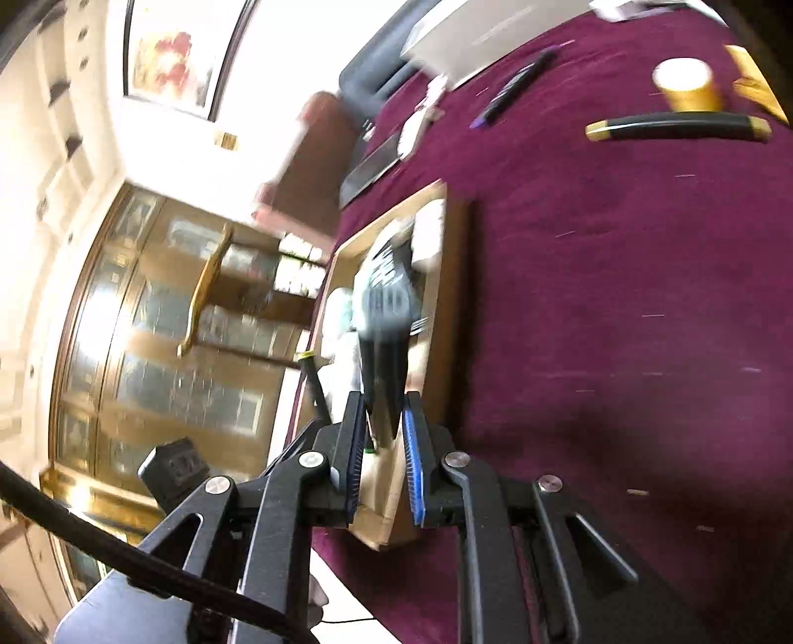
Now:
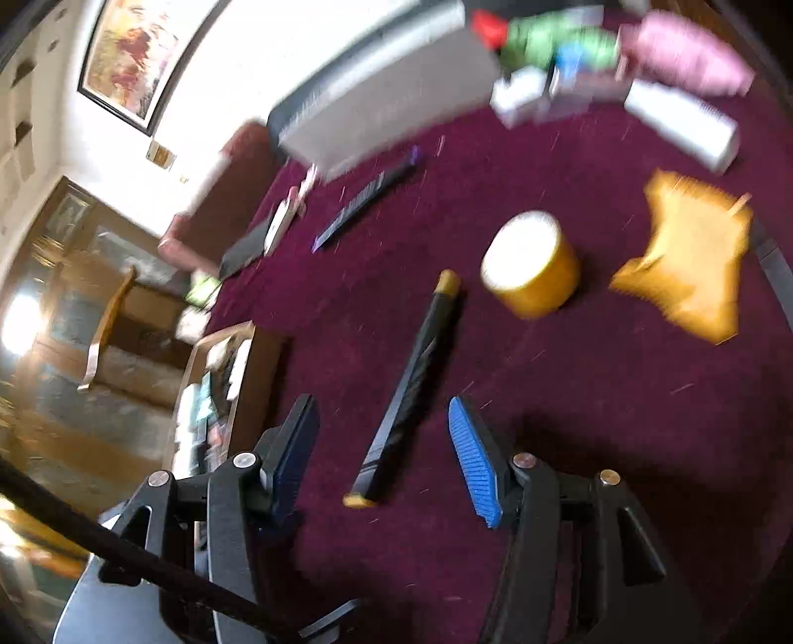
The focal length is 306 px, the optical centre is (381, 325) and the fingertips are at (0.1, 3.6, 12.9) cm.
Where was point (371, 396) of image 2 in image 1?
[602, 207]
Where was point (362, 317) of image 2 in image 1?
[559, 154]
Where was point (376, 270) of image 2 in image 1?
[557, 120]
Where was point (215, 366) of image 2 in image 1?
[398, 235]
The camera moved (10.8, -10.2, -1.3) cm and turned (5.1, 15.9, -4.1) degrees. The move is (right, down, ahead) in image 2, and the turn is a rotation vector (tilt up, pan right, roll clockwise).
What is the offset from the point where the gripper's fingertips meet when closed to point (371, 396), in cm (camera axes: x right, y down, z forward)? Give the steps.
Match in image 1: (602, 207)
Lens distortion: too large to triangulate
Estimated depth ≈ 19.7 cm
Right of the camera = (x - centre x) · depth / focal length = (371 - 381) · 19.7 / 306 = -0.6 cm
Down from the camera = (y - centre y) · depth / focal length = (396 - 325) · 19.7 / 306 = 4.6 cm
From the fingertips = (right, down, depth) - fingertips = (-0.6, 4.6, 19.7) - (0.1, 3.6, 12.9) = (-0.7, 1.0, 6.8) cm
Between the fingers? no
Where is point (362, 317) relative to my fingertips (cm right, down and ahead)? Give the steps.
Match in image 1: (559, 154)
Lens distortion: too large to triangulate
Estimated depth ≈ 23.5 cm
Right of the camera = (x - centre x) · depth / focal length = (362 - 381) · 23.5 / 306 = -1.5 cm
Down from the camera = (y - centre y) · depth / focal length = (317 - 325) · 23.5 / 306 = -0.6 cm
From the fingertips = (right, down, depth) - fingertips = (-1.5, -0.6, 23.5) - (0.1, 3.6, 12.9) = (-1.6, -4.2, 10.6) cm
Between the fingers? no
